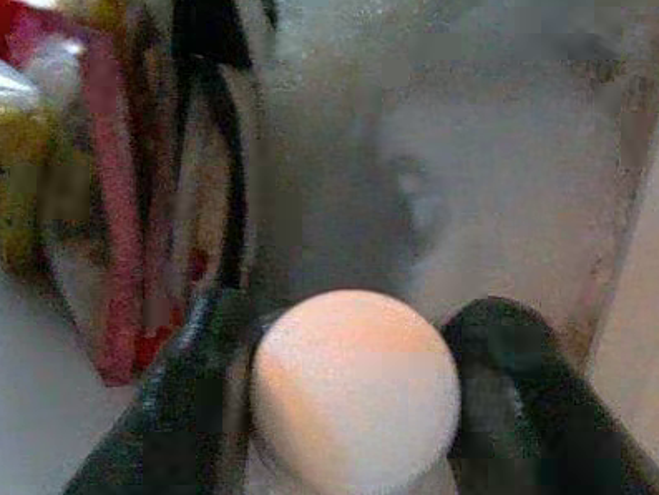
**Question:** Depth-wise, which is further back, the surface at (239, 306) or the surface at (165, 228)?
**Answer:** surface at (165, 228)

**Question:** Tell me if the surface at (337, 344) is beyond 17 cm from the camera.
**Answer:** no

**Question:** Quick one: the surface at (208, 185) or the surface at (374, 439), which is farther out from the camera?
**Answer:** surface at (208, 185)

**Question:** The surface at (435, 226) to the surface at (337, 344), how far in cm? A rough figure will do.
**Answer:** 17

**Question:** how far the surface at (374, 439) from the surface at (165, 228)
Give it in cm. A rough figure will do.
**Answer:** 26

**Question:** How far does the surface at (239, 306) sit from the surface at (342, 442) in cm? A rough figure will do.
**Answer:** 2

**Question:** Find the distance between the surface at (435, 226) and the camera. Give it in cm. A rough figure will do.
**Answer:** 25

